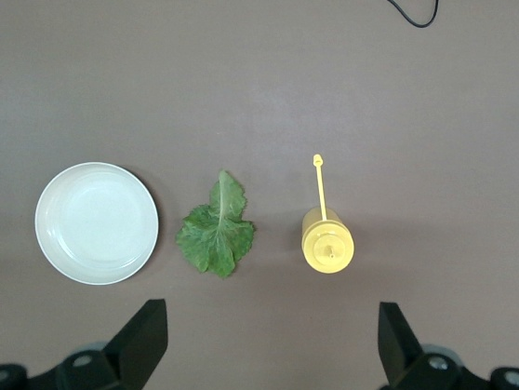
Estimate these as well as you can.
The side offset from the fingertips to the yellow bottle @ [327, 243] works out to 5 centimeters to the right.
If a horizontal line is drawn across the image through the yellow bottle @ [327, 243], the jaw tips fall below it.
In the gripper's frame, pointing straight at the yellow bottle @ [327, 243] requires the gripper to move down.
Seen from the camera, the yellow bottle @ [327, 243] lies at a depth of 42 centimeters.
